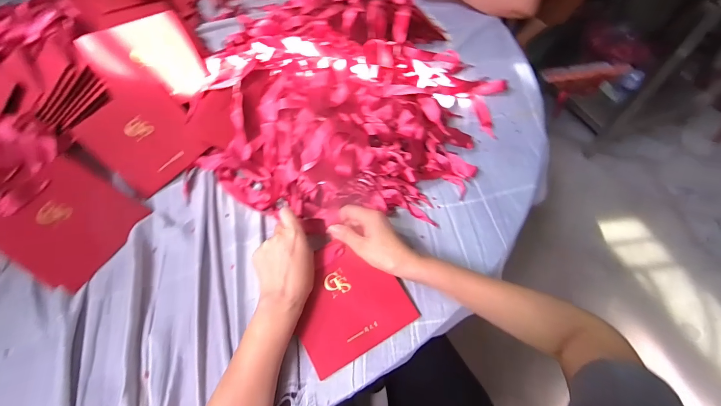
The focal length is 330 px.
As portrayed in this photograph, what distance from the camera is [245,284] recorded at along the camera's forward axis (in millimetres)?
435

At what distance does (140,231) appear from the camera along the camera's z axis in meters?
0.462

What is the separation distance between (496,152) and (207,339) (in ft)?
1.682

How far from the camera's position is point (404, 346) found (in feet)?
1.308

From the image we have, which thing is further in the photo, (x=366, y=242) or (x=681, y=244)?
(x=681, y=244)

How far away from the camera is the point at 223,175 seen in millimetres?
516

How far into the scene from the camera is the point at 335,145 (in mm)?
498

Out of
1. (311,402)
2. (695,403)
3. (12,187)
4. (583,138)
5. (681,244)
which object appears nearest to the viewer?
(311,402)

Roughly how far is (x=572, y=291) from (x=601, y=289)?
0.342 ft

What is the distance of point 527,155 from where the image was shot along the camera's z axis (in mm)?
564

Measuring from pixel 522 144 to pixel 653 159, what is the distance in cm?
161.6

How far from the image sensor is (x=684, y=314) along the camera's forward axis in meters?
1.333

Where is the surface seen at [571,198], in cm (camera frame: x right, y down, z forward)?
(93.2, -2.0, 149.9)

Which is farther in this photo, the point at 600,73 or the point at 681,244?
the point at 600,73

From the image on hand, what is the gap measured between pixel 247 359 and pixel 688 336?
5.211ft

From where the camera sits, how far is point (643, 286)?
4.440ft

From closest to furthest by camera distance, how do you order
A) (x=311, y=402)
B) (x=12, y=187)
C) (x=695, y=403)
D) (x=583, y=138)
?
(x=311, y=402) < (x=12, y=187) < (x=695, y=403) < (x=583, y=138)

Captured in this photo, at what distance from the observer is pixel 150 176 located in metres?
0.509

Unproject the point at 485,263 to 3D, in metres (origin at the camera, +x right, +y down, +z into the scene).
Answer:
(0.172, 0.084, 0.463)

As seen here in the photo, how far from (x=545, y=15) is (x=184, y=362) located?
6.255 feet

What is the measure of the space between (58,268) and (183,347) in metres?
0.210

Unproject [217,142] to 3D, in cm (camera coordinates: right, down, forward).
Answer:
(-23.2, -9.7, 53.2)

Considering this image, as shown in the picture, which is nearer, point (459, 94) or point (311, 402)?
point (311, 402)
